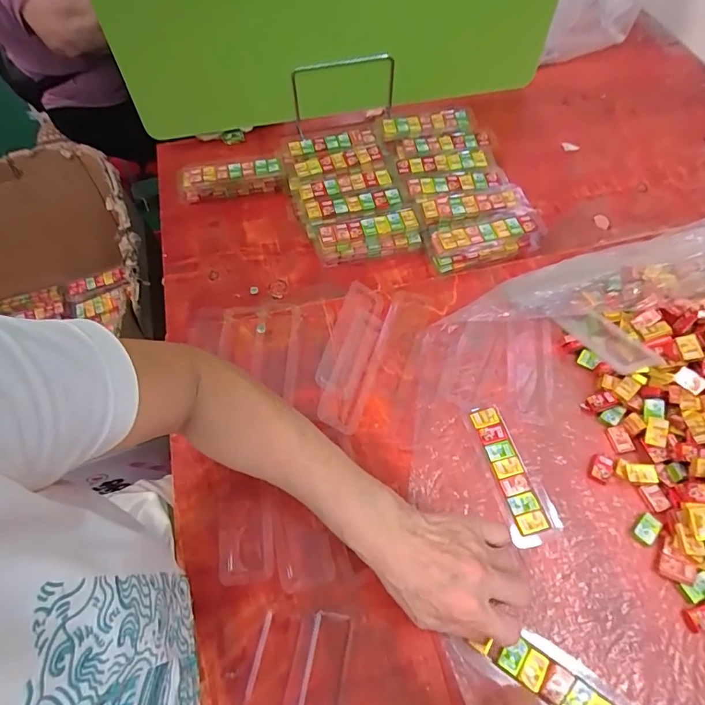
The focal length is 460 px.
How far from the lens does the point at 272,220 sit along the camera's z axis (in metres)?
0.62

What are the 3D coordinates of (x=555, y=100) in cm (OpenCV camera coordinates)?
(33.3, -41.2, 75.7)

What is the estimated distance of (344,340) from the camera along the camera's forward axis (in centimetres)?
50.1

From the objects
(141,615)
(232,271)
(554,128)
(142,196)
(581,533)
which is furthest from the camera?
(142,196)

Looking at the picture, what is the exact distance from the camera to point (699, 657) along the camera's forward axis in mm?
369

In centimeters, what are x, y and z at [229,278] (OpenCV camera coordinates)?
(-15.4, -9.2, 57.7)

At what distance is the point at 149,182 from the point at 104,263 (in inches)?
28.70

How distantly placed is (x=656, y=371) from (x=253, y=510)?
416 millimetres

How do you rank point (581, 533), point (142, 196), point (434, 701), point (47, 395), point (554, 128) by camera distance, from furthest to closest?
point (142, 196)
point (554, 128)
point (581, 533)
point (434, 701)
point (47, 395)

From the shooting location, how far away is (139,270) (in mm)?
658

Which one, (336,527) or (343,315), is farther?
(343,315)

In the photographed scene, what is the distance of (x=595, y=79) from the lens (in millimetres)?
778

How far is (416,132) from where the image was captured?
0.66 m

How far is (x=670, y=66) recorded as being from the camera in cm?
79.5

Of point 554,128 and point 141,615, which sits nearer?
point 141,615

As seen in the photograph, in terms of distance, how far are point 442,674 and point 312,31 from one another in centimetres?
68.8

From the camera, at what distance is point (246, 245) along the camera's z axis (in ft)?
1.97

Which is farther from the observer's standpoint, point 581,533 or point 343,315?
point 343,315

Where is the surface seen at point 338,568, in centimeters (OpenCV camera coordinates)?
(-1.2, 18.6, 39.9)

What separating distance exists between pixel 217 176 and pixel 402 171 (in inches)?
9.85

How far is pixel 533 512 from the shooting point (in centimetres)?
41.8

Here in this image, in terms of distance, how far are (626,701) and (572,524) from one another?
0.13 meters

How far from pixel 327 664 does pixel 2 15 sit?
3.639 ft
